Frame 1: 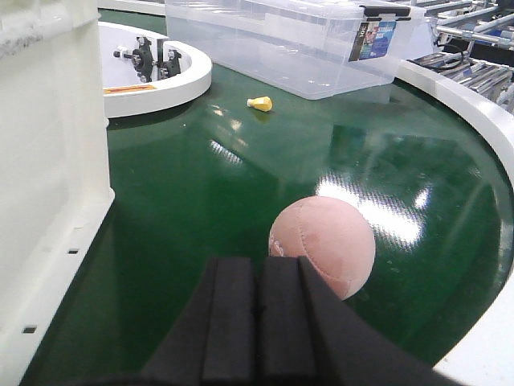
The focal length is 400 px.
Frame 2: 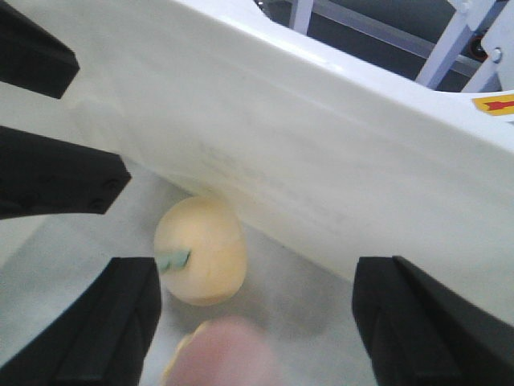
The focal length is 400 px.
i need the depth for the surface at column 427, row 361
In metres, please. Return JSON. {"answer_m": 0.073}
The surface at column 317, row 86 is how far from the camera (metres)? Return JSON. {"answer_m": 0.142}
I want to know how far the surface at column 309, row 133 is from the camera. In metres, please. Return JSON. {"answer_m": 0.165}
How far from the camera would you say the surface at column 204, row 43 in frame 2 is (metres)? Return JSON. {"answer_m": 0.155}
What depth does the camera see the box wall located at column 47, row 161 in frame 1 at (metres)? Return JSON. {"answer_m": 0.272}
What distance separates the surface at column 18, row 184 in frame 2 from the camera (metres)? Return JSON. {"answer_m": 0.108}
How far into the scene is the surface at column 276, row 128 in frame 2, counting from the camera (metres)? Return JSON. {"answer_m": 0.176}
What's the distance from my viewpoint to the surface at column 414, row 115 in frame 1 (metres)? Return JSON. {"answer_m": 0.751}
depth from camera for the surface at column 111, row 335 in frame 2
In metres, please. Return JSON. {"answer_m": 0.080}
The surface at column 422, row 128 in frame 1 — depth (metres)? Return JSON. {"answer_m": 0.693}
